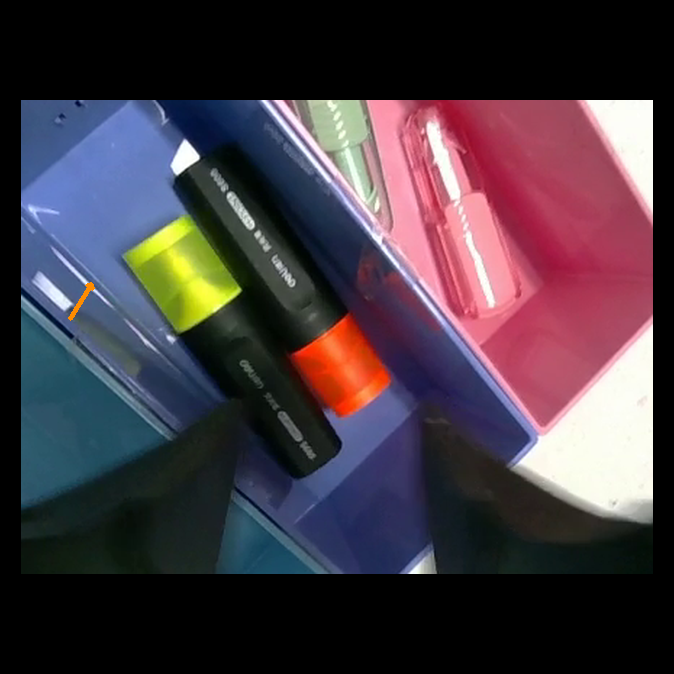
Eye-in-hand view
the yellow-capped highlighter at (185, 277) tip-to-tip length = 10.3 cm
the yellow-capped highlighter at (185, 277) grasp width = 2.5 cm
